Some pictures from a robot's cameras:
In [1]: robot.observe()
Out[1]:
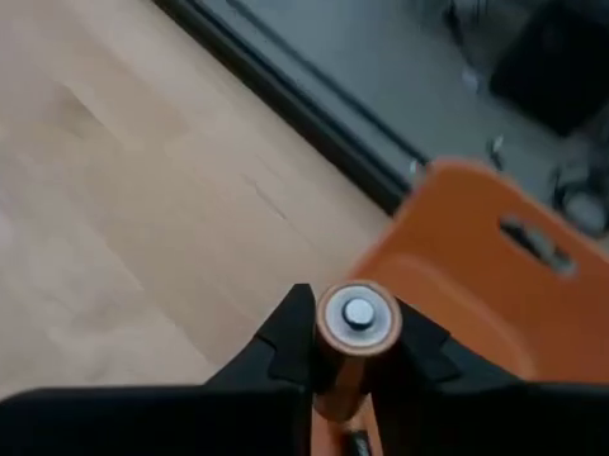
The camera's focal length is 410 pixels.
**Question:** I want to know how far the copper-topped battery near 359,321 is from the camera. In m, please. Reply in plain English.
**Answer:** 0.079m or so.

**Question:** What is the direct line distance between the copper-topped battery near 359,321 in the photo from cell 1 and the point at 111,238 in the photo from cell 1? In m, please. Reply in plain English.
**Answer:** Around 0.188m.

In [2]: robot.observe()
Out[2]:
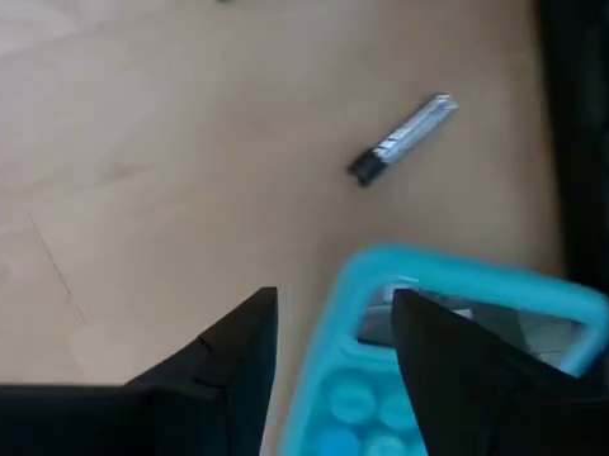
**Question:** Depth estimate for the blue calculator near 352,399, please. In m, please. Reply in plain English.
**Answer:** The blue calculator near 352,399 sits about 0.161m away.

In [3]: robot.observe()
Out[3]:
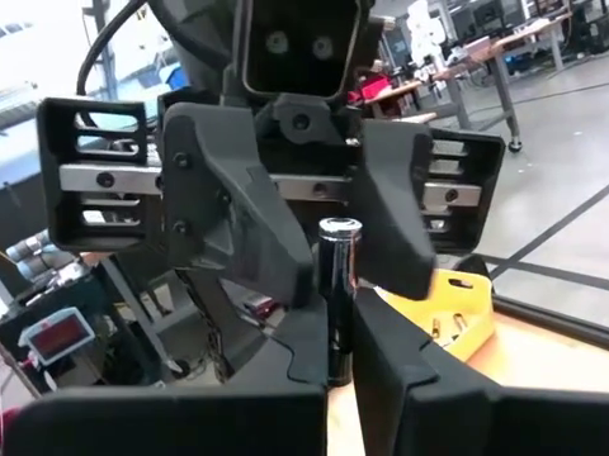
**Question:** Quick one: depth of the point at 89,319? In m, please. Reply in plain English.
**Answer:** Looks like 2.497m.

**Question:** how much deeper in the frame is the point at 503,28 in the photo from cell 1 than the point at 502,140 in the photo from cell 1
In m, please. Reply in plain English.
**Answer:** by 0.611m

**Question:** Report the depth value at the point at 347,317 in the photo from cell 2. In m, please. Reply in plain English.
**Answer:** 0.152m, roughly.

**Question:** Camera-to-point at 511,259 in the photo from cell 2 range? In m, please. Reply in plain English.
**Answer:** Depth: 0.181m.

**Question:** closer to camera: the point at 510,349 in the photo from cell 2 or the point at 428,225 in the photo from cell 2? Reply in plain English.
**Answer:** Should be the point at 510,349 in the photo from cell 2.

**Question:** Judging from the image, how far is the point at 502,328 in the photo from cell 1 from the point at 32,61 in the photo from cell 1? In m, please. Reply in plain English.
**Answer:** roughly 0.357m

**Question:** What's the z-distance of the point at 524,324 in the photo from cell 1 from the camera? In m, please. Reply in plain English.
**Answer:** Maybe 0.248m.

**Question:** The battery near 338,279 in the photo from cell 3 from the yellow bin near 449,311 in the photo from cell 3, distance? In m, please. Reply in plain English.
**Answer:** About 0.618m, straight-line.

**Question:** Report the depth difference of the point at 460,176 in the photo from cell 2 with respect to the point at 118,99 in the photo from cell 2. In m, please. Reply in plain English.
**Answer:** 0.028m.

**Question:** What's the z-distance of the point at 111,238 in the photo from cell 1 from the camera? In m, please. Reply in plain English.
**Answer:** It's 0.225m away.

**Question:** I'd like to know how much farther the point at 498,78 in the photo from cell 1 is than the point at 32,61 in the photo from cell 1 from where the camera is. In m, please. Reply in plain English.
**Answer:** Estimated 1.817m.

